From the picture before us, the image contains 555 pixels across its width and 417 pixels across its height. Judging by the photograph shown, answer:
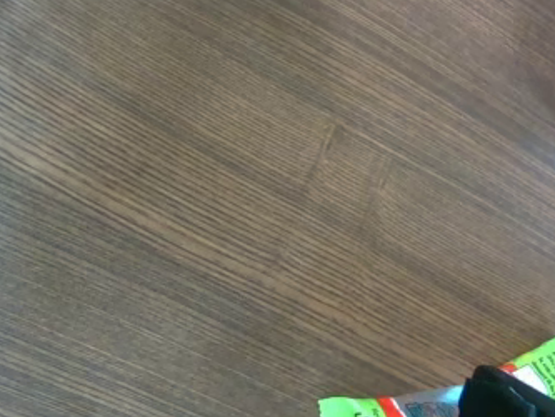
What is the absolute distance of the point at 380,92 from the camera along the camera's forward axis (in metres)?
0.30

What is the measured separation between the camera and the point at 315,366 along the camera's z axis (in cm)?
25.8

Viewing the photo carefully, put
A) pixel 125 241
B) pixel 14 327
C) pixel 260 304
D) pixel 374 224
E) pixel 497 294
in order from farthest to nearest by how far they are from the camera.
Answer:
pixel 497 294 → pixel 374 224 → pixel 260 304 → pixel 125 241 → pixel 14 327

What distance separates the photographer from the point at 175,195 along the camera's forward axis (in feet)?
0.80

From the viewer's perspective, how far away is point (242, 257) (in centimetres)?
25.2

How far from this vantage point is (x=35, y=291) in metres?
0.21

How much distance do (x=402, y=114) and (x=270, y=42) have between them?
0.269 feet

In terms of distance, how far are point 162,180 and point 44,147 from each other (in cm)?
5.4

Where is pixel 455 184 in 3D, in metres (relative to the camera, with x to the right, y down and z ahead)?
(0.095, -0.013, 0.312)

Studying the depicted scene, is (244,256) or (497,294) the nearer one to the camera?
(244,256)

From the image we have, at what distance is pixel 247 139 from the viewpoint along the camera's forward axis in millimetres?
263

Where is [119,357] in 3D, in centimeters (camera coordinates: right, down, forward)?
(-6.7, 6.3, 22.1)

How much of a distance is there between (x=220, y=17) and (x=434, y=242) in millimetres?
160

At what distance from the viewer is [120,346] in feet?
0.73

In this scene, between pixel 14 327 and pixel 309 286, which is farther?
pixel 309 286

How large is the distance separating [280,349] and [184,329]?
1.85 inches

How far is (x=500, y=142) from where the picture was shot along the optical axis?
330 millimetres

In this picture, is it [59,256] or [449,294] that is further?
[449,294]

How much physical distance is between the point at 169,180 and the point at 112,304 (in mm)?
61

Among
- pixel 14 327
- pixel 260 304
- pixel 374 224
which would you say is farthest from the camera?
pixel 374 224

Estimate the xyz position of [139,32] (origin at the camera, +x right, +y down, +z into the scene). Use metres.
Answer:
(-0.066, -0.083, 0.249)

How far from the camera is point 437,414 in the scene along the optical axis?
0.923 ft

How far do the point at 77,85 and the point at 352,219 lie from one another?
14.8 cm
